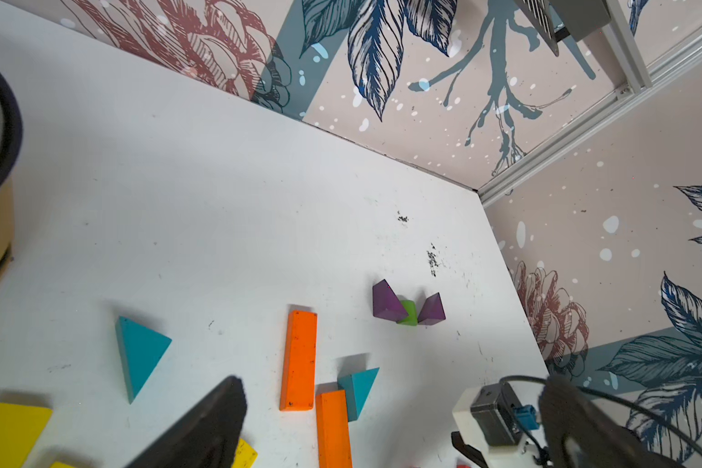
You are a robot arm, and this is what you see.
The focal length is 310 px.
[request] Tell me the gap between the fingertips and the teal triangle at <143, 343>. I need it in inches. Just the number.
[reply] 9.2
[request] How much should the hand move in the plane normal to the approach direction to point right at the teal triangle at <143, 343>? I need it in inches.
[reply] 7.4 left, 3.8 down
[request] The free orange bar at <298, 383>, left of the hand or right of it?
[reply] left
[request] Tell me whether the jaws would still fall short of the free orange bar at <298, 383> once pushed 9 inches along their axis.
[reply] no
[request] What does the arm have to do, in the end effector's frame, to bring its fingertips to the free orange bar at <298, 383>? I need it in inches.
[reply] 3.6 left, 7.4 down, 5.4 forward
